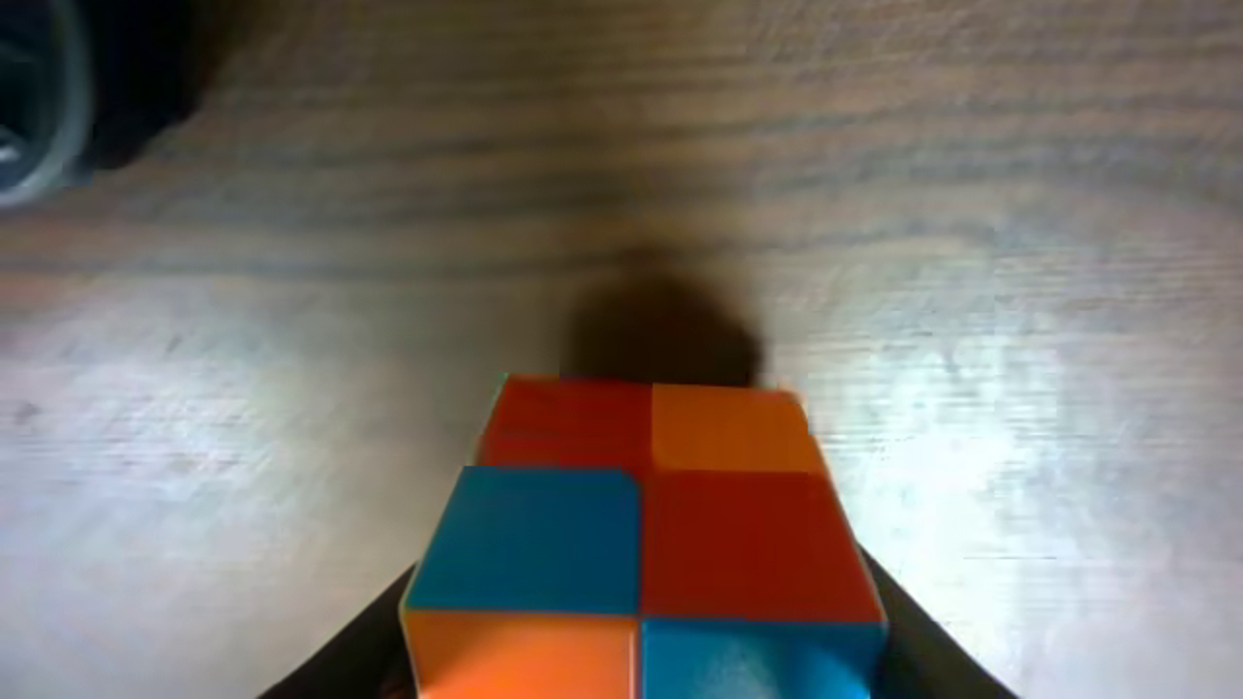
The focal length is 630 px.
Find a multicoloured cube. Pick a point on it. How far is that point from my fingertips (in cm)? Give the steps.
Where the fingertips would meet: pixel (614, 578), depth: about 9.5 cm
Multicoloured cube: pixel (645, 571), depth: about 6.6 cm
Ahead = object depth - fingertip depth = 6.6 - 9.5 = -2.9 cm
Right of the fingertips: about 0.3 cm
Down from the fingertips: about -1.1 cm
Total distance = sqrt(ahead^2 + right^2 + down^2) = sqrt((-2.9)^2 + 0.3^2 + (-1.1)^2) = 3.1 cm
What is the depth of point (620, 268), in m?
0.107
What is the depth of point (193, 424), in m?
0.130
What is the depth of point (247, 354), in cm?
12.1
